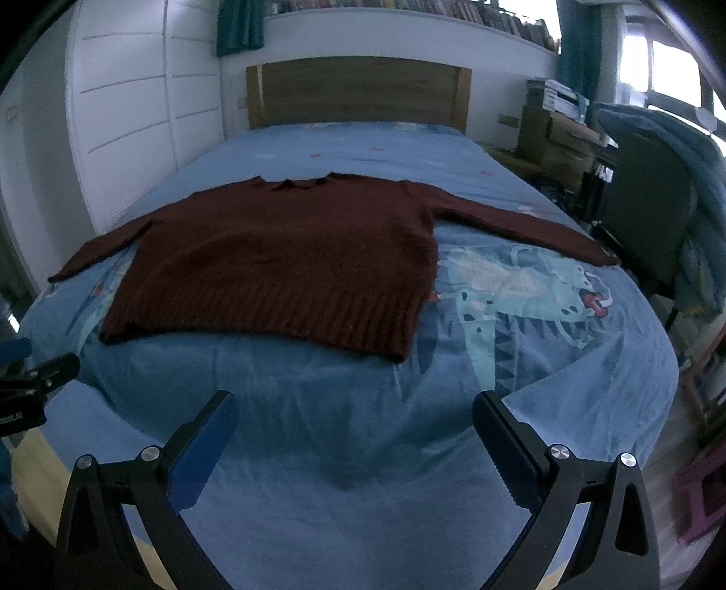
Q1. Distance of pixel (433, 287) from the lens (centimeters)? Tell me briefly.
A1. Pixel (433, 287) lies at roughly 32.0 cm from the camera.

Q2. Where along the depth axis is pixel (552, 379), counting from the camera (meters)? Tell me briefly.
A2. The range from the camera to pixel (552, 379) is 0.217 m.

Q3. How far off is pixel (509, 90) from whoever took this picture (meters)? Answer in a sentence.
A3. In this image, the depth of pixel (509, 90) is roughly 1.338 m.

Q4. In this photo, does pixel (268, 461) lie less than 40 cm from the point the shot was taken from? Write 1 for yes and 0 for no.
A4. 1

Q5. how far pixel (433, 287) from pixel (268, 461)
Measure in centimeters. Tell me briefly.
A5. As the crow flies, pixel (433, 287) to pixel (268, 461) is 25.0 cm.

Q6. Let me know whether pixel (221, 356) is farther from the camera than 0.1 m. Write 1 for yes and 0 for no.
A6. 1

